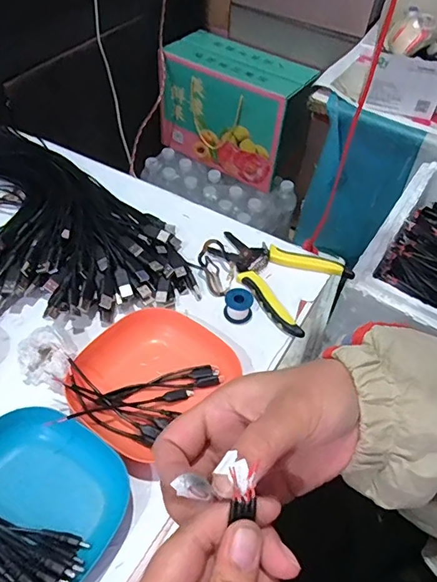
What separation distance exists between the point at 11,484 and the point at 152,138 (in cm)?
96.0

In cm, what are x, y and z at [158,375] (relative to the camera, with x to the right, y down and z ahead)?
(-5.8, 8.2, 45.1)

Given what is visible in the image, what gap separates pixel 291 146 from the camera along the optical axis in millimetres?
1063

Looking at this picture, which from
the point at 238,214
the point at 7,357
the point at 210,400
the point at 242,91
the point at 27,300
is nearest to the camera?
the point at 210,400

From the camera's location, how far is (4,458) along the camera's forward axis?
380 millimetres

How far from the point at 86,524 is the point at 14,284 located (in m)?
0.244

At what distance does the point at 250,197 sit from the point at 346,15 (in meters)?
0.406

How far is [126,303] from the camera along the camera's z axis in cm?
50.0

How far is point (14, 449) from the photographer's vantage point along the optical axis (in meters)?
0.384

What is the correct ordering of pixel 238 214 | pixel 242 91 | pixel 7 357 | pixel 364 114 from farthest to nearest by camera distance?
pixel 238 214
pixel 242 91
pixel 364 114
pixel 7 357

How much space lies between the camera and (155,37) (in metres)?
0.981

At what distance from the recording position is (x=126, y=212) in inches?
22.92

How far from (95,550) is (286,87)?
2.857 ft

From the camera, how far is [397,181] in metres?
0.825

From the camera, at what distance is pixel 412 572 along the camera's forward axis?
36.5cm

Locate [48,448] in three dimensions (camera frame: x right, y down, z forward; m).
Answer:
(-0.141, 0.131, 0.388)

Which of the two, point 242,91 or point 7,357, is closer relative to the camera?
point 7,357

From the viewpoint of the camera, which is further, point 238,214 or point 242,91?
point 238,214

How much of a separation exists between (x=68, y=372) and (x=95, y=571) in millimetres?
157

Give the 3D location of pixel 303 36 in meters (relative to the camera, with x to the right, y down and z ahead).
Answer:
(0.175, -0.527, 0.966)

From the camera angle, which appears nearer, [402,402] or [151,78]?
[402,402]

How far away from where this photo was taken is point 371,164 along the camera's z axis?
0.822 meters

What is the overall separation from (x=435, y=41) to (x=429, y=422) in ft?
2.597
